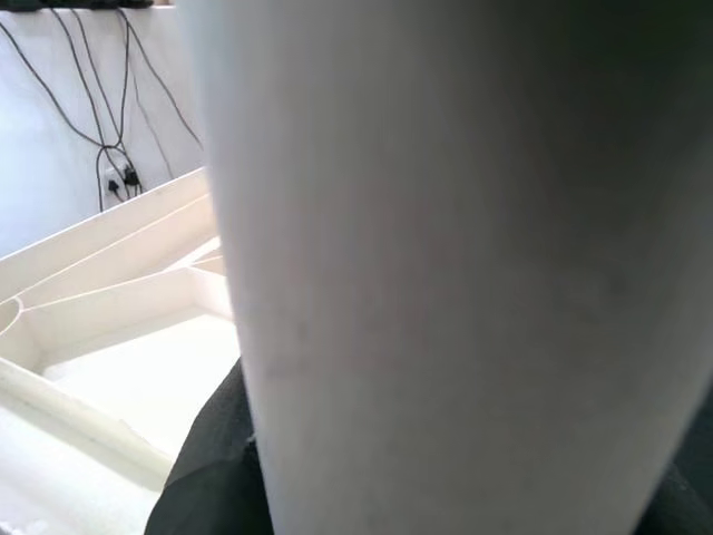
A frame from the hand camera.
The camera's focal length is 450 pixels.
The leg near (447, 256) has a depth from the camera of 1.8in.
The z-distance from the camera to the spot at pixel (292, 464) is 2.5in.
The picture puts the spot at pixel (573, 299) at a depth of 1.9in.
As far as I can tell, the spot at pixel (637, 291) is 1.9in from the camera.
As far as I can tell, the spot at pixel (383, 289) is 1.9in from the camera.
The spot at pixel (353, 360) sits 2.1in from the camera.
